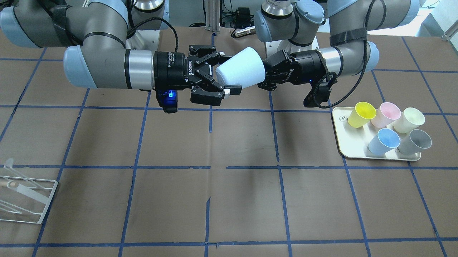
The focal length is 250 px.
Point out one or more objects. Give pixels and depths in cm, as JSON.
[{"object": "cream plastic tray", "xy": [352, 142], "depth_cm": 91.8}, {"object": "yellow plastic cup", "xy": [360, 115], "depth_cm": 89.9}, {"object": "grey plastic cup", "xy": [417, 140], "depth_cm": 89.0}, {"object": "cream white plastic cup", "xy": [412, 118], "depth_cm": 93.7}, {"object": "black power adapter", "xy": [243, 18], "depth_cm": 222.2}, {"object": "white wire cup rack", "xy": [23, 199], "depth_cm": 76.9}]
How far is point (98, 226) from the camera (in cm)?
74.1
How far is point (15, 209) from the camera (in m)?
0.73
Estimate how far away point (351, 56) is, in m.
0.57
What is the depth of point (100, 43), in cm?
45.3
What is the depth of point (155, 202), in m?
0.79
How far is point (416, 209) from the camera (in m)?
0.81
